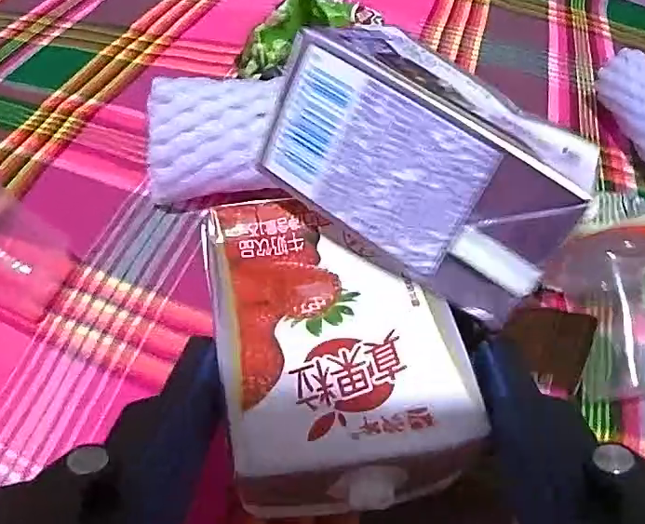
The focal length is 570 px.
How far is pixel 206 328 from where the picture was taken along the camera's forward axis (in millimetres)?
159

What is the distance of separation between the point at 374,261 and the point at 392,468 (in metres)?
0.045

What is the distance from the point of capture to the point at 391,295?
0.121 m

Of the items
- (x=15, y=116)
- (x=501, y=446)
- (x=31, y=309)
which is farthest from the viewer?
(x=15, y=116)

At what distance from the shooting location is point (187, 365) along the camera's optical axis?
110 millimetres

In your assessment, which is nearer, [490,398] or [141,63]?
[490,398]

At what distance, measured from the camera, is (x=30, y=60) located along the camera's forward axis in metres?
0.244

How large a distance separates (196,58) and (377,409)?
7.79 inches

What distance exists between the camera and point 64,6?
0.918ft

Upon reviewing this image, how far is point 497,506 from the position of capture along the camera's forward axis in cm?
12.9

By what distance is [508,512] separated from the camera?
0.128m

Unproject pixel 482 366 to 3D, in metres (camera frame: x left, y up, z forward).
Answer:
(-0.032, -0.022, 0.111)

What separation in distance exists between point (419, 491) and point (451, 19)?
25.0cm

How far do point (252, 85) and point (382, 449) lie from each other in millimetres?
122

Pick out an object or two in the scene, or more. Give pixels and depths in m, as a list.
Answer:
- strawberry carton (342,357): 0.112 m
- white foam sleeve (210,143): 0.166 m

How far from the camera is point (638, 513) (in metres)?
0.064

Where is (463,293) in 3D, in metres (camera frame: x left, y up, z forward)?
(-0.029, -0.007, 0.117)
